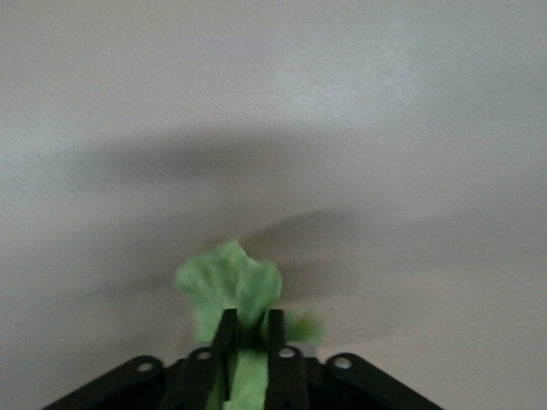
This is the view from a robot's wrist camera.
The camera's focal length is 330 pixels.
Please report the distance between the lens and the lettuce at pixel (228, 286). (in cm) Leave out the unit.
16.3

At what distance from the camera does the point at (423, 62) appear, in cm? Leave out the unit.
18.3

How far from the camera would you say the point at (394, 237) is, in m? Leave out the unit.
0.206

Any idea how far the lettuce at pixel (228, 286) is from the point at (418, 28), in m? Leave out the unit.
0.171

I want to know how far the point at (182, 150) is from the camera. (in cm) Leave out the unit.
19.6

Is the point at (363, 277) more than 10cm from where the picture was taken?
yep

